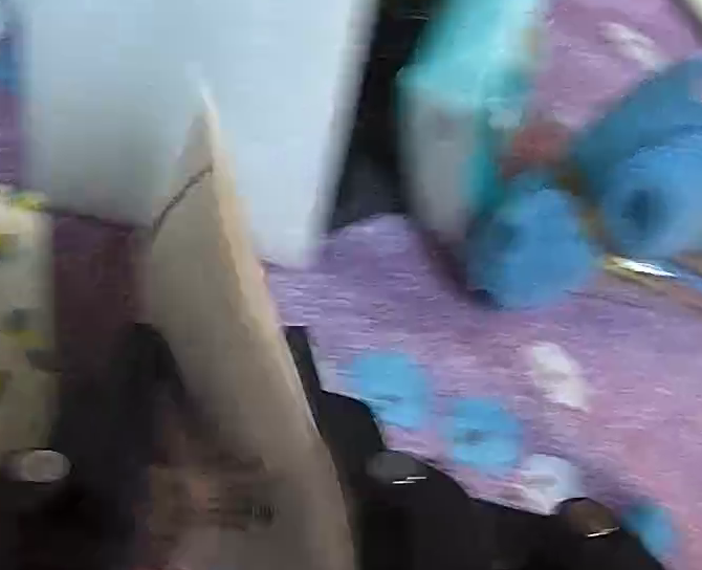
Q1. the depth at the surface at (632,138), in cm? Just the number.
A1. 13.8

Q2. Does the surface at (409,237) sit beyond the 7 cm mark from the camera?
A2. Yes

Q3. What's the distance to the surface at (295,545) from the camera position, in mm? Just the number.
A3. 92

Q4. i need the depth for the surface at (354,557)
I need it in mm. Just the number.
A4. 82

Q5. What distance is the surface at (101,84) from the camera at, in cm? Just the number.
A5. 11.1

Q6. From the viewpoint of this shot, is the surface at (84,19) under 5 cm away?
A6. No

